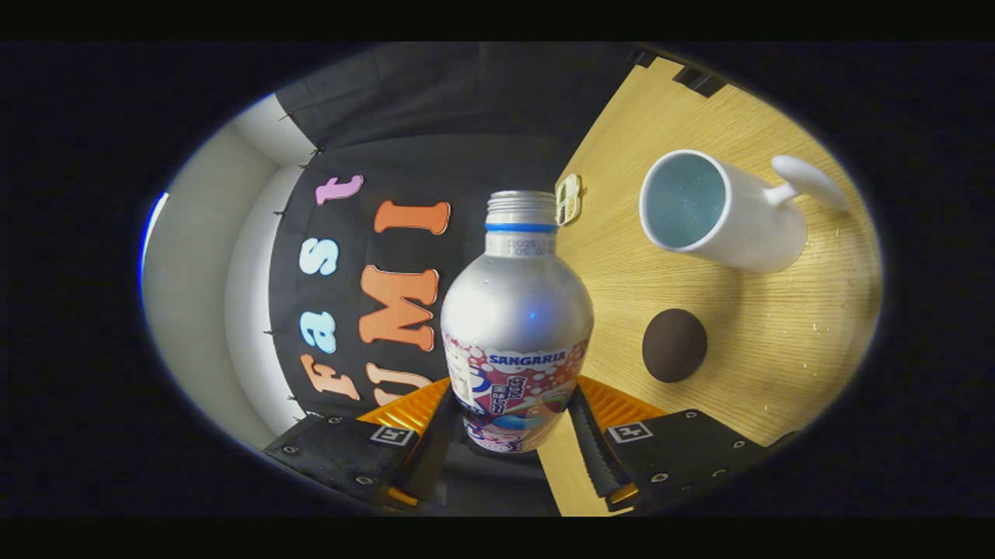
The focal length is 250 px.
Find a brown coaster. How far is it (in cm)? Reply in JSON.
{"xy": [675, 342], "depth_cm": 15.5}
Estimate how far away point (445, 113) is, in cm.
61.7
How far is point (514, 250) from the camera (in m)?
0.087
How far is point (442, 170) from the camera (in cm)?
69.3
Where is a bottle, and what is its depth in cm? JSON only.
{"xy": [516, 321], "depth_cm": 8.0}
